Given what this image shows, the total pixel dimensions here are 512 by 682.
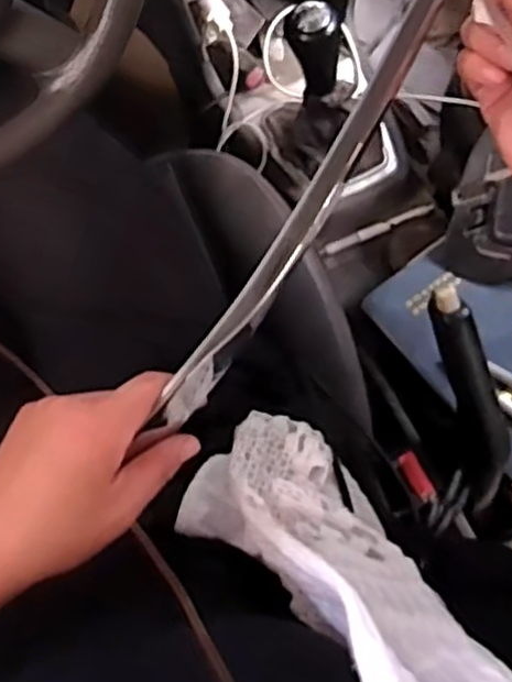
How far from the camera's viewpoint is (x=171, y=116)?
2.854 ft

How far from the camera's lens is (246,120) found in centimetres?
78.5

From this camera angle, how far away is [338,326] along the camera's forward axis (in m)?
0.699

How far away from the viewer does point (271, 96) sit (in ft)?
2.568

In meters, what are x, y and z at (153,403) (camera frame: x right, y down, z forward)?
(-0.056, 0.030, 0.390)

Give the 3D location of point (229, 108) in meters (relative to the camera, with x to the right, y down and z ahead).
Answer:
(-0.030, -0.263, 0.774)

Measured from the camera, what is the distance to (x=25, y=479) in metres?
0.367

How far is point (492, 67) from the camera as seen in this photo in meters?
0.381

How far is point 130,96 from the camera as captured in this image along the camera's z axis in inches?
33.50

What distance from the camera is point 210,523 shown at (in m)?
0.459

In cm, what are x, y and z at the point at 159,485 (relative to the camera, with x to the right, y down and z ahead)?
(-5.4, 7.3, 40.1)

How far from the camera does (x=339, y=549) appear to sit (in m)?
0.424

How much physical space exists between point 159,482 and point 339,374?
12.33 inches
